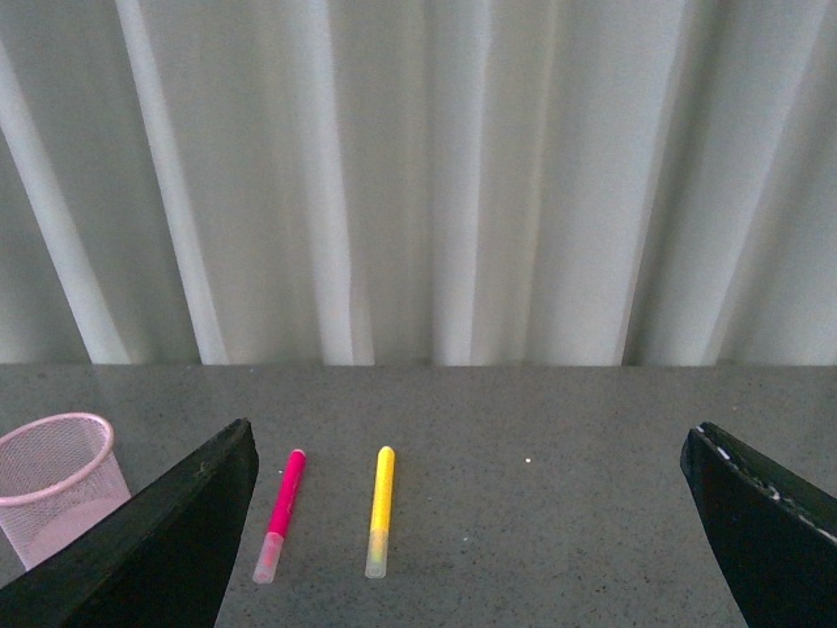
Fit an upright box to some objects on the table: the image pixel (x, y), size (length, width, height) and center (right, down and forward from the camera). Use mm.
1. yellow marker: [381, 513], [121, 16, 15], [-31, 166, 444] mm

